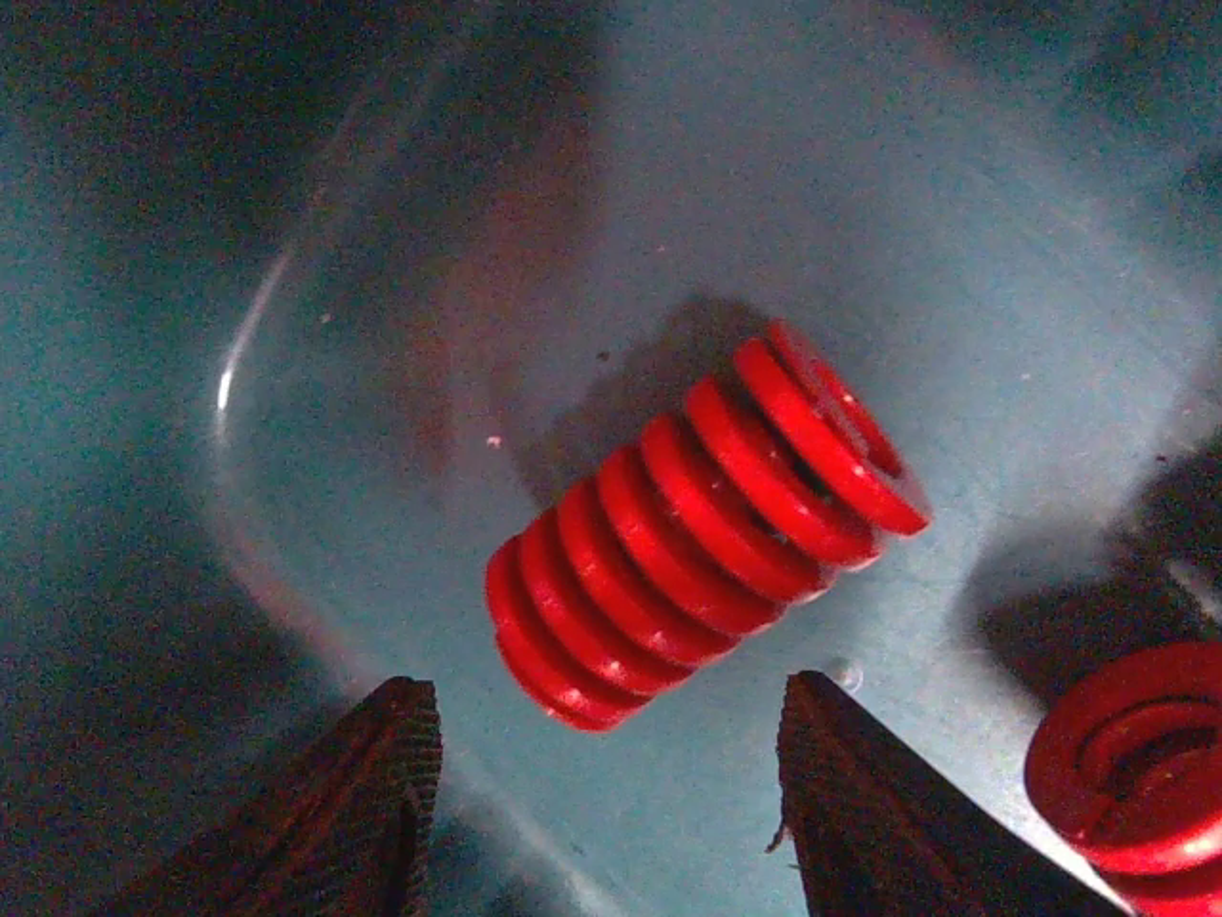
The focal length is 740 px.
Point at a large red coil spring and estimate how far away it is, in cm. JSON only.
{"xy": [722, 520], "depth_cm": 8.0}
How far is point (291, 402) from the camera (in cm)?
12.9
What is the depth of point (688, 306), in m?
0.104
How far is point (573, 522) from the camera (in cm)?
9.1
